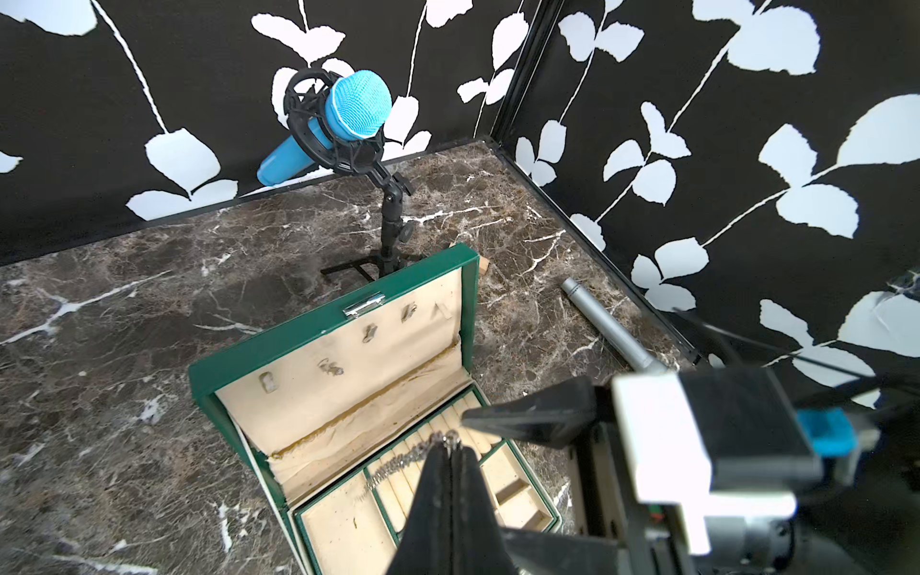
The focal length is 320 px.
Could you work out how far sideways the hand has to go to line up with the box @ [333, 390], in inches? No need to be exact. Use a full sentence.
The lateral offset of the box @ [333, 390] from the gripper fingertips is 4 in left.

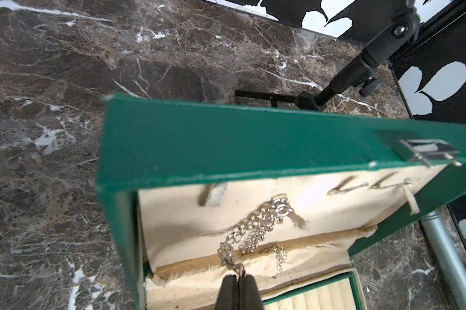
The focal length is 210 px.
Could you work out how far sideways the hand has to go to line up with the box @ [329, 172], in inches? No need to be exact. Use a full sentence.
The lateral offset of the box @ [329, 172] from the gripper fingertips is 1 in right.

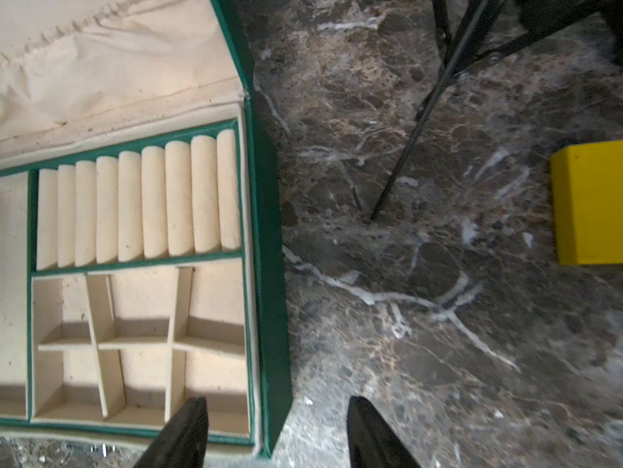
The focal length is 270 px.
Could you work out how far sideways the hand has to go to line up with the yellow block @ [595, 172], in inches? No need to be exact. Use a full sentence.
The lateral offset of the yellow block @ [595, 172] from the gripper fingertips is 7 in right.

